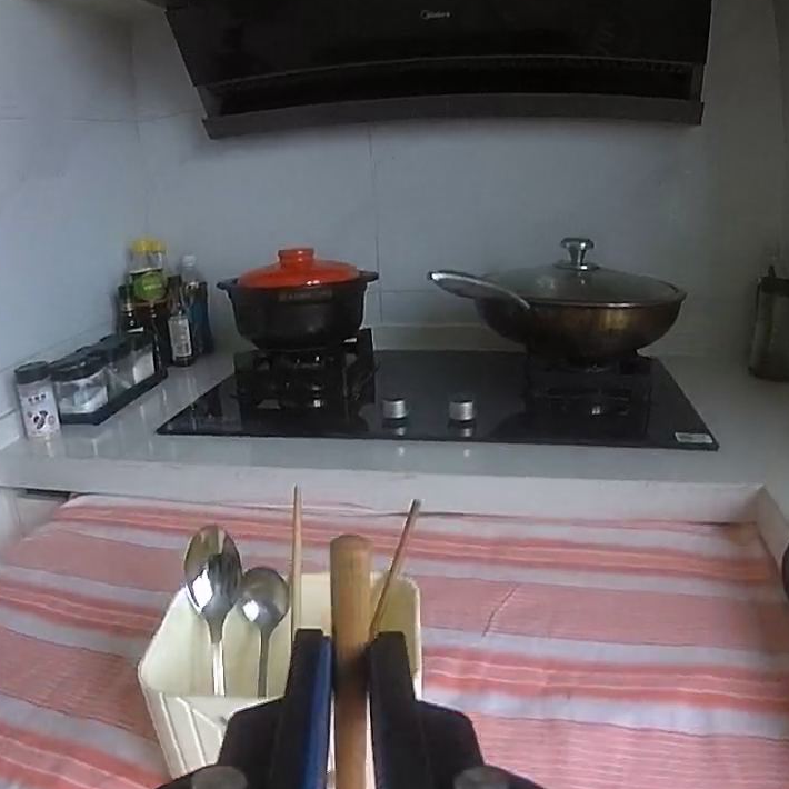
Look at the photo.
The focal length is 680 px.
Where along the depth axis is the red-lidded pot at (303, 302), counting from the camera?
97.8 cm.

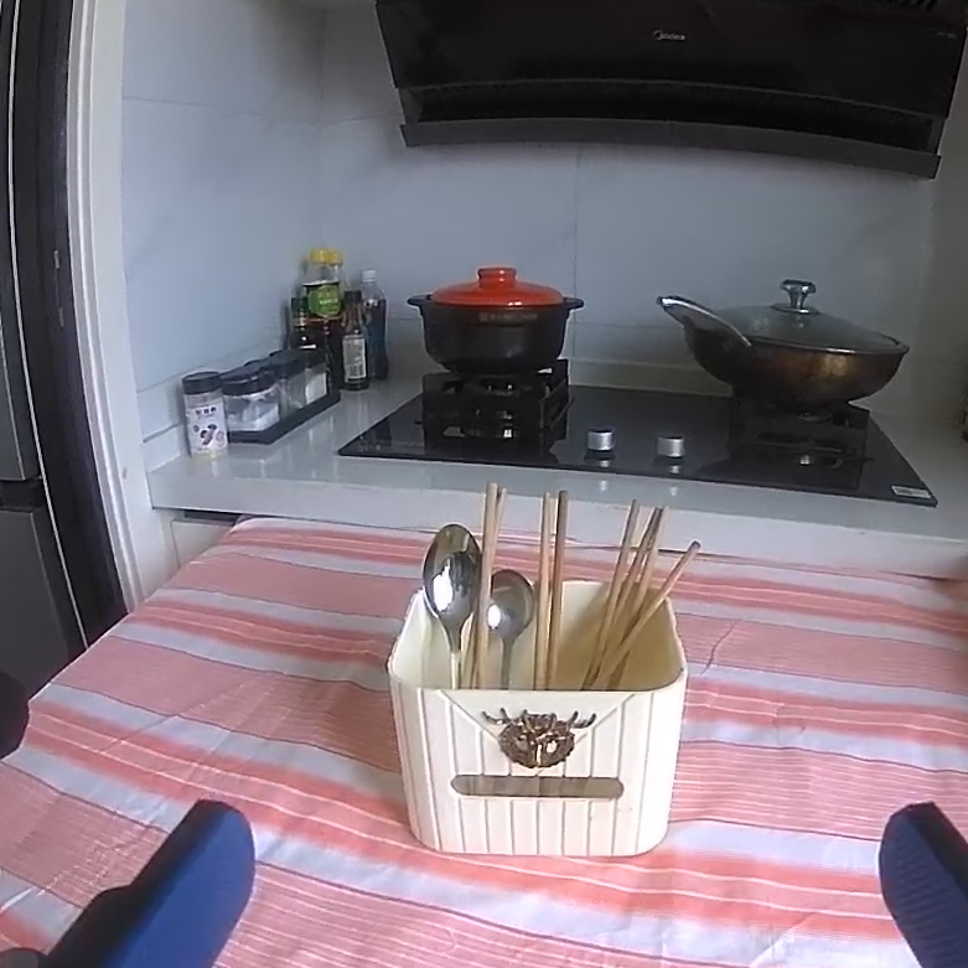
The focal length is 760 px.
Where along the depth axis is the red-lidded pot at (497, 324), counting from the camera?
99.1 cm.

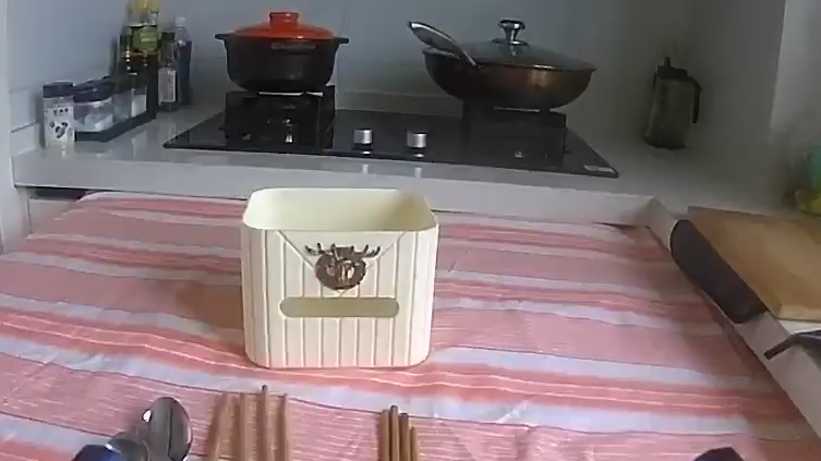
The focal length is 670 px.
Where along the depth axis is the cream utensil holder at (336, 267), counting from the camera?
53.6 cm.

